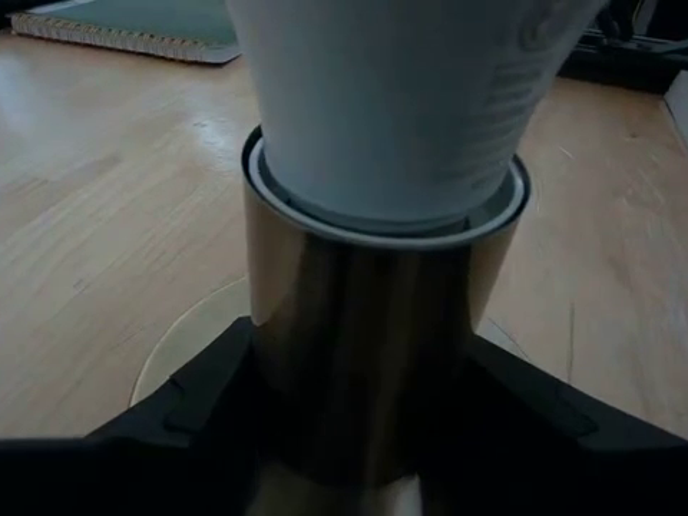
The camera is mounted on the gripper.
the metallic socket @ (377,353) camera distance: 6.7 cm
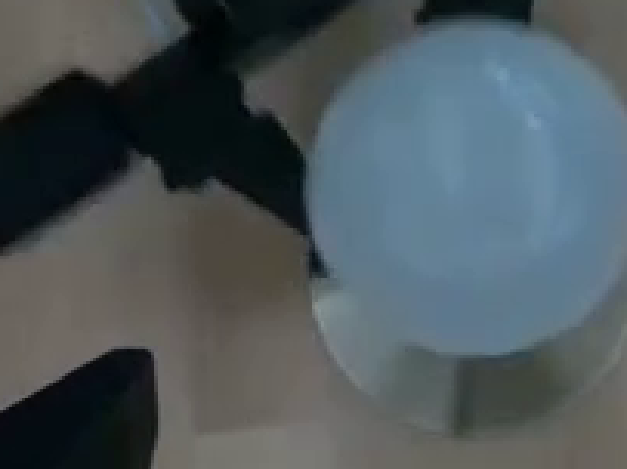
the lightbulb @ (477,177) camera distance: 17.3 cm
